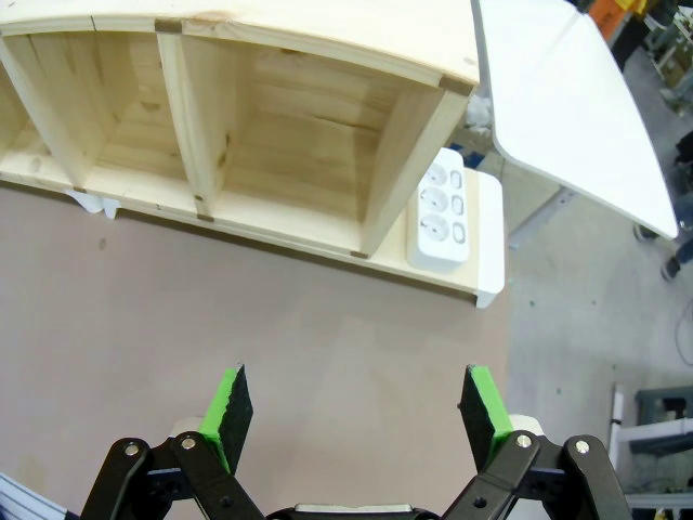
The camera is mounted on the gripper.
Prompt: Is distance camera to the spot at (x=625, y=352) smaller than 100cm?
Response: No

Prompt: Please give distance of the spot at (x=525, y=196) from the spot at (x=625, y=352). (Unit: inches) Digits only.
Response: 39.2

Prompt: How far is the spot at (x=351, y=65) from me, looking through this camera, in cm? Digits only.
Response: 42.5

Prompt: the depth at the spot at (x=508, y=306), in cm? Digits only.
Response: 55.8

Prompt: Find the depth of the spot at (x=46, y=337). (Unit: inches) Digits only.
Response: 15.9

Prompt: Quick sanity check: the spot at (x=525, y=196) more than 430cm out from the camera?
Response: No

